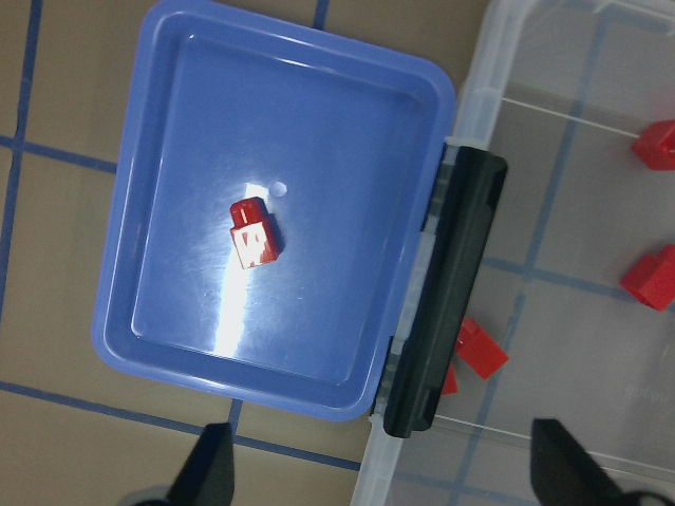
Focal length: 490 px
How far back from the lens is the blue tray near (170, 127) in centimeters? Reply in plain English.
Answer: That's 43.2 centimetres.
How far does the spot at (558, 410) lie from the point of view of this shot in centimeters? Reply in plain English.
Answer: 48.3 centimetres.
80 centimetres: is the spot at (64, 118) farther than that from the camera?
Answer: no
